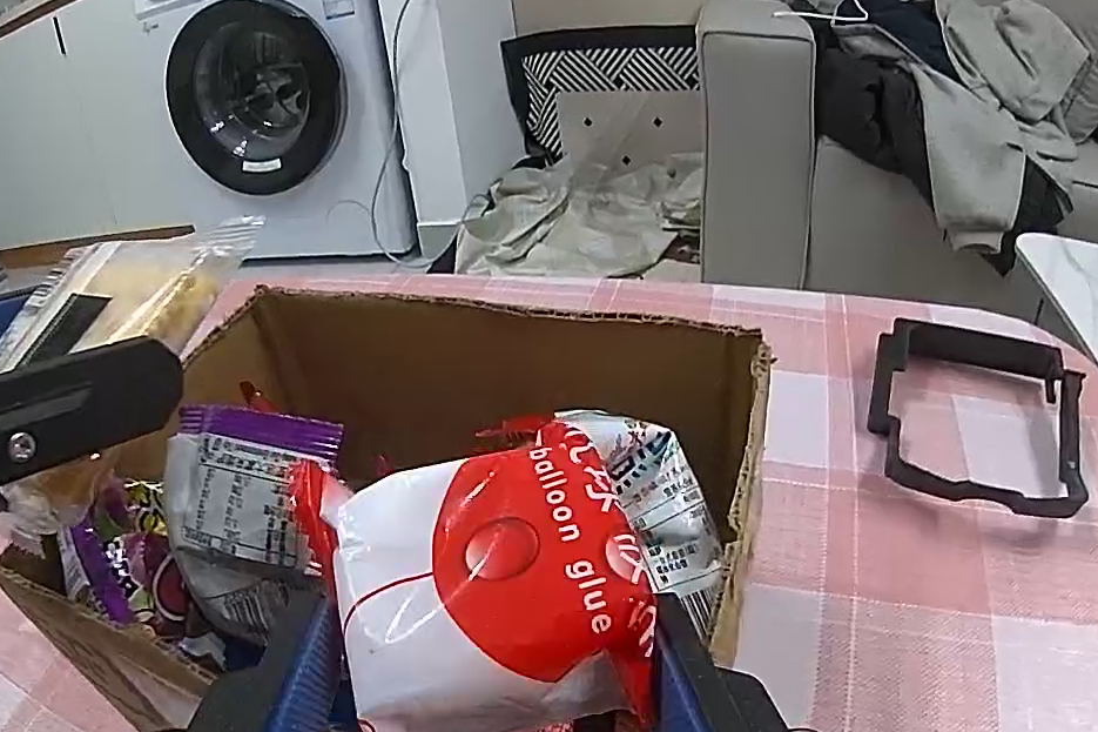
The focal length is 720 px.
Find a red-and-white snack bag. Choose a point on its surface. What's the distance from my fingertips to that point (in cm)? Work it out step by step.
Where the fingertips would meet: at (487, 635), depth ≈ 12.9 cm
Red-and-white snack bag: at (493, 590), depth ≈ 11.3 cm
Forward = object depth − fingertip depth = 11.3 − 12.9 = -1.6 cm
Right of the fingertips ≈ 0.1 cm
Down from the fingertips ≈ -1.2 cm
Distance = √(forward² + right² + down²) = √((-1.6)² + 0.1² + (-1.2)²) = 2.0 cm
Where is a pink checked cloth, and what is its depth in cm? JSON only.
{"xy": [950, 638], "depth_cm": 24.2}
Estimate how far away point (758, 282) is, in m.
1.41
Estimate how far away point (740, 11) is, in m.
1.33
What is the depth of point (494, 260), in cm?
178.8
